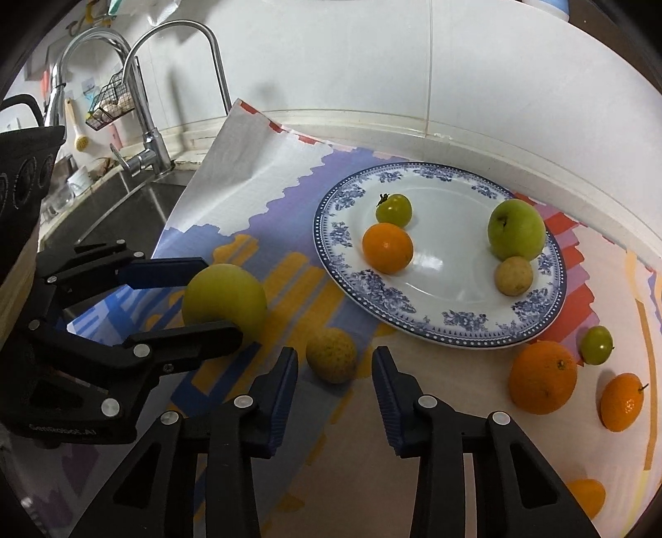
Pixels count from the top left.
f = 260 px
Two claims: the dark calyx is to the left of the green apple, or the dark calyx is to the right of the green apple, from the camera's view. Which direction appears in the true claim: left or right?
left
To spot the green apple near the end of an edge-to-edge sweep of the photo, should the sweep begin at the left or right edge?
left
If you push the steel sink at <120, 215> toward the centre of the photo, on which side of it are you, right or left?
left
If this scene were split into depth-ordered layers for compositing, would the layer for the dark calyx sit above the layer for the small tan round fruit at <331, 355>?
no
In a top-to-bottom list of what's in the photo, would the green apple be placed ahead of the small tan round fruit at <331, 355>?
yes
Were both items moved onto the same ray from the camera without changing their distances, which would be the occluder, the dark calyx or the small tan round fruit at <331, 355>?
the small tan round fruit
